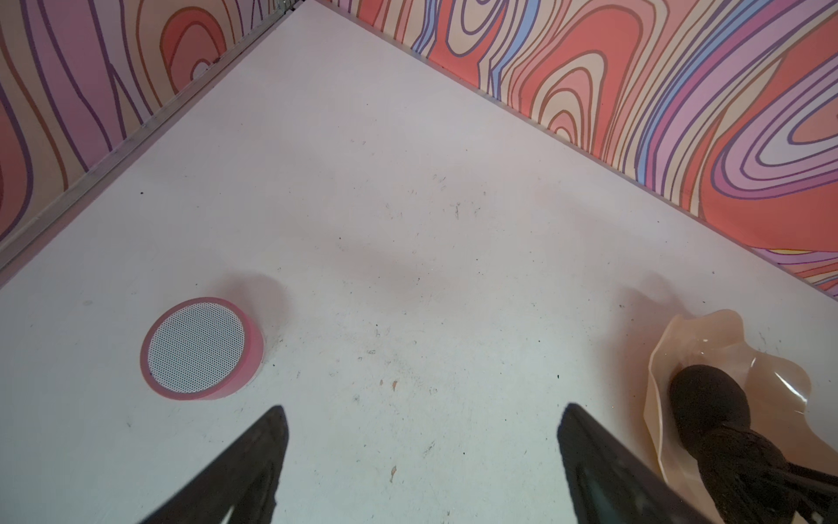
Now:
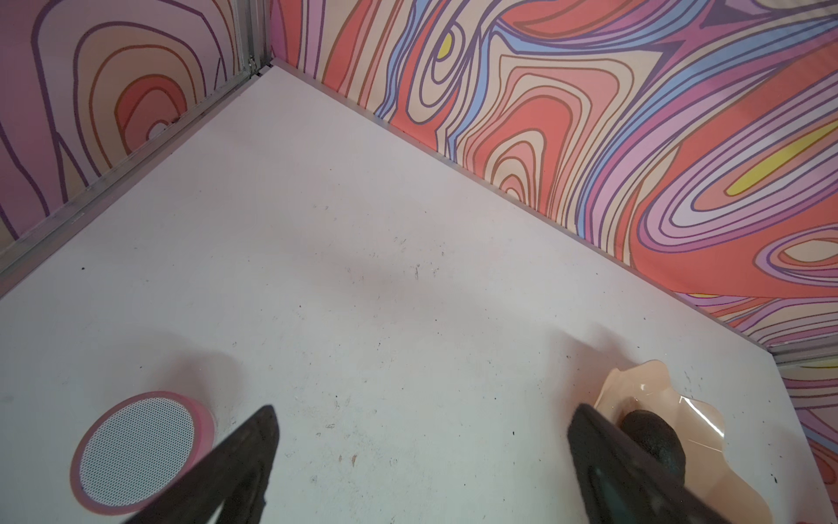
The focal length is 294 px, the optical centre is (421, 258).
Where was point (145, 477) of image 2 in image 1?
[203, 370]
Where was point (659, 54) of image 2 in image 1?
out of view
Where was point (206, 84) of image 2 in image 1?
[243, 24]
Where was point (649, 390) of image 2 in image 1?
[716, 344]
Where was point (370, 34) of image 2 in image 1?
out of view
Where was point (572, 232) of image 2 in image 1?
[631, 177]
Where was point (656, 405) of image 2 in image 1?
[724, 362]
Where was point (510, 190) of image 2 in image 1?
[559, 130]
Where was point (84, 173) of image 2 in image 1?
[138, 110]
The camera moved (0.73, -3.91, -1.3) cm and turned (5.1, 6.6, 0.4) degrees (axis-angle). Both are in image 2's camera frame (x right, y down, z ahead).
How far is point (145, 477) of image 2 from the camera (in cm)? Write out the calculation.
Same point in image 1: (203, 370)
Lens distortion: small, but non-square pixels can throw off triangulation
Estimated depth ≈ 17.6 cm
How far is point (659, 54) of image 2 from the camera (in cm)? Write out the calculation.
Same point in image 1: out of view, so can't triangulate
Estimated depth ≈ 36.0 cm
